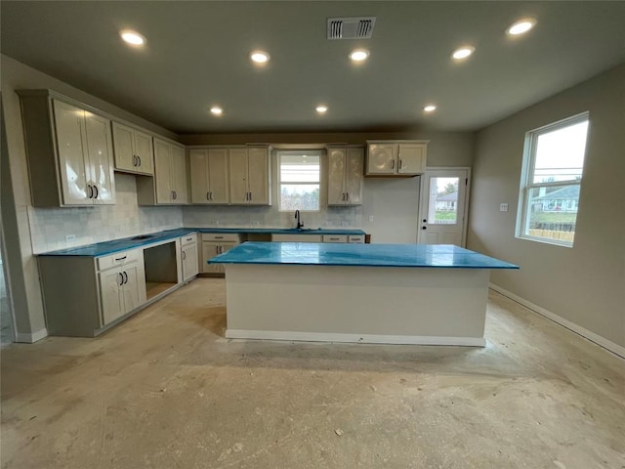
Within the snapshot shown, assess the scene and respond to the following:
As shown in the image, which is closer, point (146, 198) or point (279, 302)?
point (279, 302)

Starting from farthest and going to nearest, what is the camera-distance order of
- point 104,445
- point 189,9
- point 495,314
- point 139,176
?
point 139,176
point 495,314
point 189,9
point 104,445

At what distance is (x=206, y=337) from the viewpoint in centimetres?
266

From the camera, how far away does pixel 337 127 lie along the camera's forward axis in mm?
4551

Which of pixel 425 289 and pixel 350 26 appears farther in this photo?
pixel 425 289

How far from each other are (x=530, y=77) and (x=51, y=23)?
4399 mm

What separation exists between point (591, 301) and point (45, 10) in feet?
17.8

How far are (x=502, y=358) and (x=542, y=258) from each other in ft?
5.86

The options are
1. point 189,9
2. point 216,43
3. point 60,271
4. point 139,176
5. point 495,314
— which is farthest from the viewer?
point 139,176

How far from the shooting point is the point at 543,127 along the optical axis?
3.31 metres

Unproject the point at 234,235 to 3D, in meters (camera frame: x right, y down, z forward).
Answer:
(-1.44, 0.03, 4.64)

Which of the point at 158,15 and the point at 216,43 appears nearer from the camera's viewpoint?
the point at 158,15

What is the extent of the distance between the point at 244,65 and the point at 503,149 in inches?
159

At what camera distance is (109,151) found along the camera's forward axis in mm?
3020

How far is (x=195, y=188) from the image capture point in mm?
4816

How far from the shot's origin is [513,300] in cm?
373

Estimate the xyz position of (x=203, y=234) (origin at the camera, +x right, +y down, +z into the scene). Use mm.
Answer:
(-2038, 9, 4684)

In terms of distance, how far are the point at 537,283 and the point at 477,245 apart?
143 cm

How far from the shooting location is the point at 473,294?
2457 mm

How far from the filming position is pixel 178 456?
1.42 metres

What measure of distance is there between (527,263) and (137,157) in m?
5.66

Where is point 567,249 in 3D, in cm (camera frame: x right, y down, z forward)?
(300, 18, 294)

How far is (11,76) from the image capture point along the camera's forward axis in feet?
7.60
